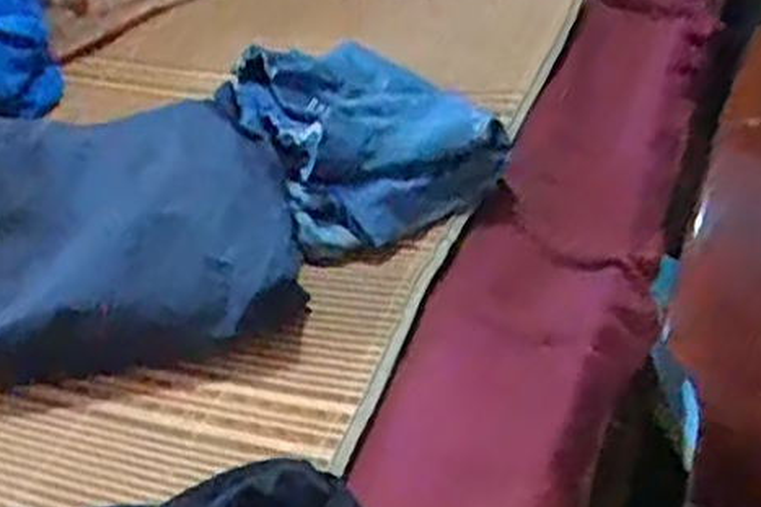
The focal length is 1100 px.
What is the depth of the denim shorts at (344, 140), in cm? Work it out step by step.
Edges: (254, 45), (371, 253)
True span ~ 16.5 cm
Span in the image = sqrt((371 - 254)**2 + (253 - 45)**2) = 239 px
Depth = focal length * true span / span in the image = 1100 * 16.5 / 239 = 75.9 cm
